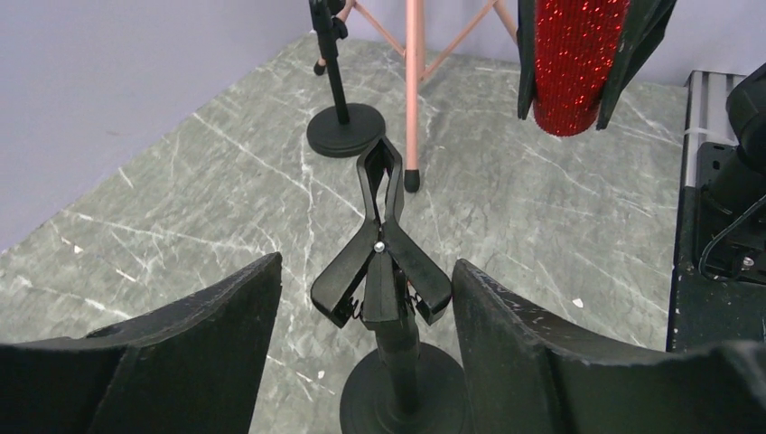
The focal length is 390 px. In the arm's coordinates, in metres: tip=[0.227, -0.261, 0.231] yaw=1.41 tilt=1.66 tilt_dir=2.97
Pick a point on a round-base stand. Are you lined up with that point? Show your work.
Round-base stand: at (339, 140)
Spot straight below the gripper: (366, 265)
Offset right in the picture ≈ -0.078 m
Offset up in the picture ≈ 0.360 m
Picture right, in the arm's axes = (cos(yaw), sin(yaw)) = (cos(1.41), sin(1.41)) = (0.160, 0.987)
Picture up, in the arm's axes = (-sin(yaw), cos(yaw)) = (-0.987, 0.160)
Move = offset right × picture right + offset up × picture up = -0.078 × (0.160, 0.987) + 0.360 × (-0.987, 0.160) = (-0.368, -0.019) m
Target = tip + move = (0.227, -0.261) + (-0.368, -0.019) = (-0.141, -0.280) m
Distance to move = √((-0.368)² + (-0.019)²) = 0.368 m
Lined up (within 0.02 m)? 0.368 ≥ 0.02, so no
